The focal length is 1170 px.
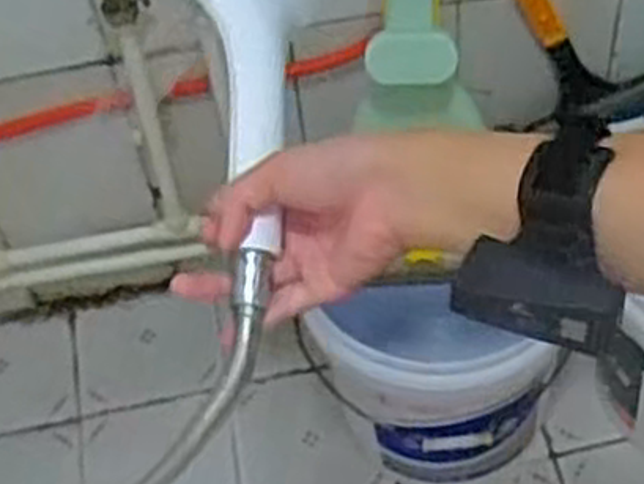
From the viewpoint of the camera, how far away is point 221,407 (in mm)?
605

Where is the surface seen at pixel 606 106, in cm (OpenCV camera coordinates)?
(34.7, -16.5, 140.4)

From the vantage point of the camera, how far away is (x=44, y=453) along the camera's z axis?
1497 millimetres

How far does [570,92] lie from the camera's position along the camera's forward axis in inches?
54.35

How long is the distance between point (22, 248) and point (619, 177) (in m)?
1.057

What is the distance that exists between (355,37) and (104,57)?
266mm

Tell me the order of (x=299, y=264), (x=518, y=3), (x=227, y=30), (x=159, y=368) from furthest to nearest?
(x=159, y=368), (x=518, y=3), (x=227, y=30), (x=299, y=264)

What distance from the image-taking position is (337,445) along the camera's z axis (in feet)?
4.787

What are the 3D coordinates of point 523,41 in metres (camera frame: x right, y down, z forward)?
(0.231, -0.229, 1.323)

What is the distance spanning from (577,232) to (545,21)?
2.862 feet

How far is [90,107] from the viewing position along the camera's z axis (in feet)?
4.240

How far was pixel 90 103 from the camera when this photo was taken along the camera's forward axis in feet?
4.219

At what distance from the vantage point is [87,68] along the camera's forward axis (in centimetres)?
124.7

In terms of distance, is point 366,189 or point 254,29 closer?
point 366,189

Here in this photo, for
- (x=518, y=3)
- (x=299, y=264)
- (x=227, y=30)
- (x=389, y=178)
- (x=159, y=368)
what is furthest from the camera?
(x=159, y=368)

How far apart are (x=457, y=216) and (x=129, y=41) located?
0.756m

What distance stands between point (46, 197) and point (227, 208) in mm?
849

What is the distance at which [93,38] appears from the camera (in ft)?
3.977

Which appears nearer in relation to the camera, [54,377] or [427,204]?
[427,204]

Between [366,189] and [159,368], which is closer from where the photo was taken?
[366,189]

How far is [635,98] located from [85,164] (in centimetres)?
66.0

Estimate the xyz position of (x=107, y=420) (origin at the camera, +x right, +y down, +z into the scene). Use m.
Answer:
(-0.270, 0.225, 1.505)

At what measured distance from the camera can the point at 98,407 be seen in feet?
4.972
